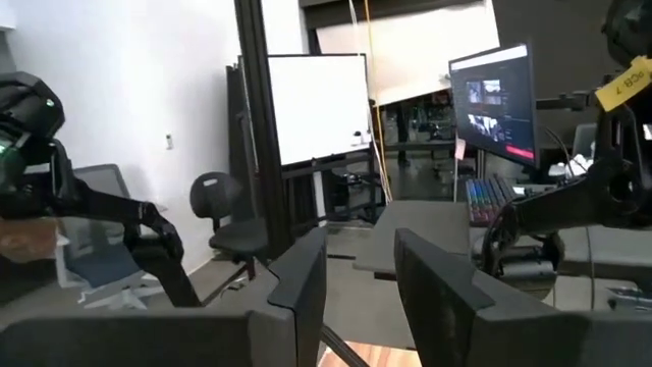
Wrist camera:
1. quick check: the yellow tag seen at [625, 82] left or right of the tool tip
right
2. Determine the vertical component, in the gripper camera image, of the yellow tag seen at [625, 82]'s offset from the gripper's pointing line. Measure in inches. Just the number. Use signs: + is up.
1.7
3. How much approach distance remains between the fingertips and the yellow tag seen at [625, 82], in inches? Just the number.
4.5
